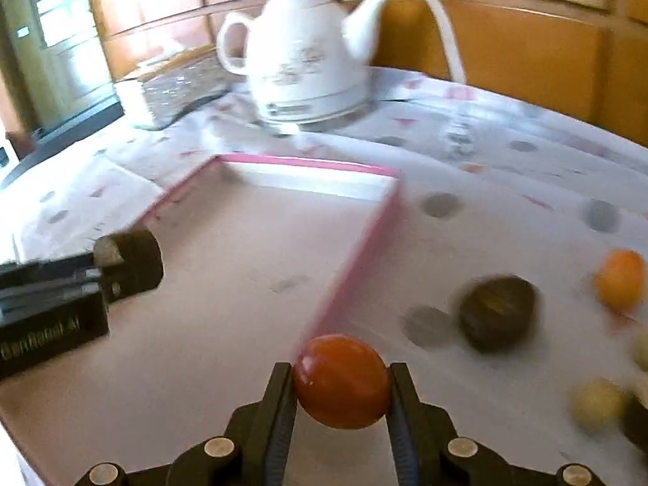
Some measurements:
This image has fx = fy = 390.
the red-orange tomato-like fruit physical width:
3 cm
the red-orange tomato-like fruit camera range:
11 cm
